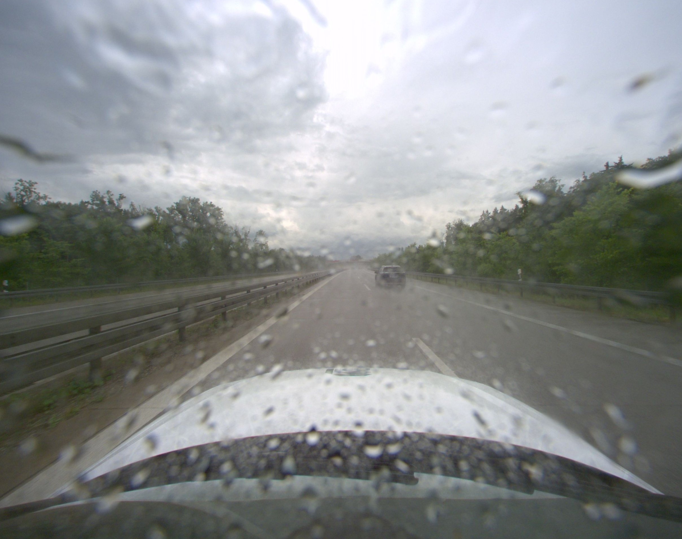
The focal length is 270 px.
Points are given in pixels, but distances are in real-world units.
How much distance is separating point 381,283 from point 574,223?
10.1m

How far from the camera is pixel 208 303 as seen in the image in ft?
24.9

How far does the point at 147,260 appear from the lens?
25954mm

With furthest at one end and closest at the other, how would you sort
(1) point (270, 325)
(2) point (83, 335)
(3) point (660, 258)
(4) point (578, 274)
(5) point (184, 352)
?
1. (4) point (578, 274)
2. (3) point (660, 258)
3. (1) point (270, 325)
4. (5) point (184, 352)
5. (2) point (83, 335)

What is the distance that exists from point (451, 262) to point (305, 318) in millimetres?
25698

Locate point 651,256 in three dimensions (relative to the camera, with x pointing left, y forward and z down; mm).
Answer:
(-12157, 10604, -505)

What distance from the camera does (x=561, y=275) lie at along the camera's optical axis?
14445 millimetres

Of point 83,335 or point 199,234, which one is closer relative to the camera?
point 83,335

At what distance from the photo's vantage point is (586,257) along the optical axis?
41.5 feet

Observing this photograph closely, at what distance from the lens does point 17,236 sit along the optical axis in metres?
16.4

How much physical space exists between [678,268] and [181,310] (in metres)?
15.5

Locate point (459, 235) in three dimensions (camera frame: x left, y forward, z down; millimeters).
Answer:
(-12183, 27890, -3465)

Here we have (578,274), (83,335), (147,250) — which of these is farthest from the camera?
(147,250)

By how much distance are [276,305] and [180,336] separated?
200 inches

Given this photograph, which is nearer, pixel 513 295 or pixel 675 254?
pixel 675 254

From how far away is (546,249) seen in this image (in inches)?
626

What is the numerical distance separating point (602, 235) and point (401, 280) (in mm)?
9561

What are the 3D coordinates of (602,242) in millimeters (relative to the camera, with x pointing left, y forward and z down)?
(-11047, 11414, -1139)

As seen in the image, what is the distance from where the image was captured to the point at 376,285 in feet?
54.8

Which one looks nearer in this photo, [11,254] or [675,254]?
[675,254]

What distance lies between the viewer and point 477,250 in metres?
23.5

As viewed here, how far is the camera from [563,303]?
10751 millimetres

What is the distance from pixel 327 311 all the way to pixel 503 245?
55.0ft
